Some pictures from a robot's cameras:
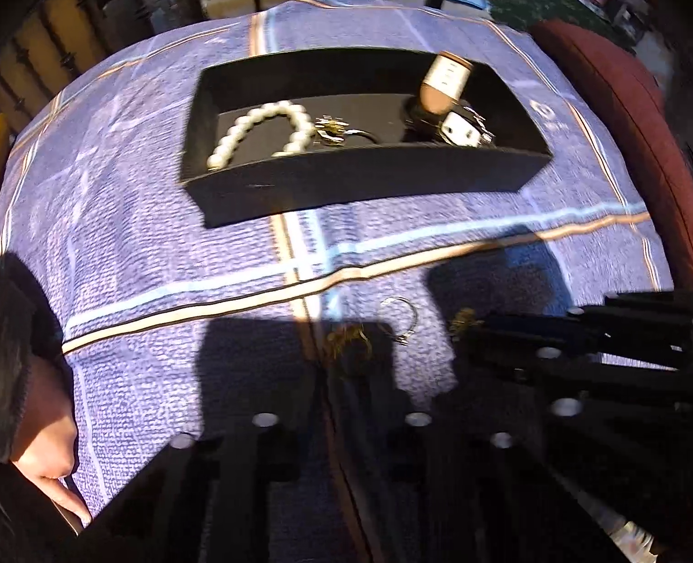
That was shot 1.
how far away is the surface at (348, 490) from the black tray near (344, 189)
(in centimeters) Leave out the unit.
14.6
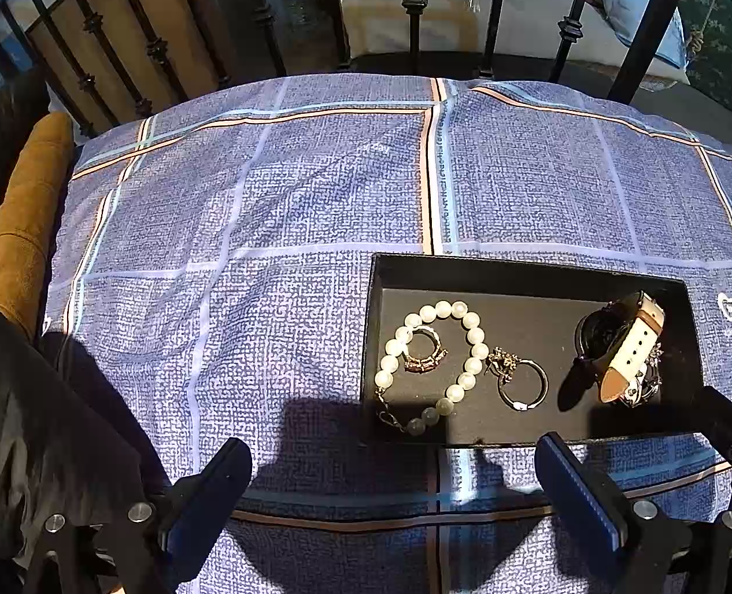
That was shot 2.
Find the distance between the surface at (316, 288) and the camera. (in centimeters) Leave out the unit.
22.4
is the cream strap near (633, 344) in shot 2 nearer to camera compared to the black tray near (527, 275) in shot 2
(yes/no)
Yes
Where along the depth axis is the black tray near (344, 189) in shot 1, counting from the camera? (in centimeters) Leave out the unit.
13.6
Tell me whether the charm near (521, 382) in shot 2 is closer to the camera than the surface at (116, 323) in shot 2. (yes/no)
Yes
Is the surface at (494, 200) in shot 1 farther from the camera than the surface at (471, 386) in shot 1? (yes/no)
Yes
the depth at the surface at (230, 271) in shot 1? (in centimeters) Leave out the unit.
13.1
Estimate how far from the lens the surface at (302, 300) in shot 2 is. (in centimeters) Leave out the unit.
22.1
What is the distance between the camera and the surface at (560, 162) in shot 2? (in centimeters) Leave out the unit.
25.2
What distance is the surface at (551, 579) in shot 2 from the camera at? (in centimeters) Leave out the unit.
13.6
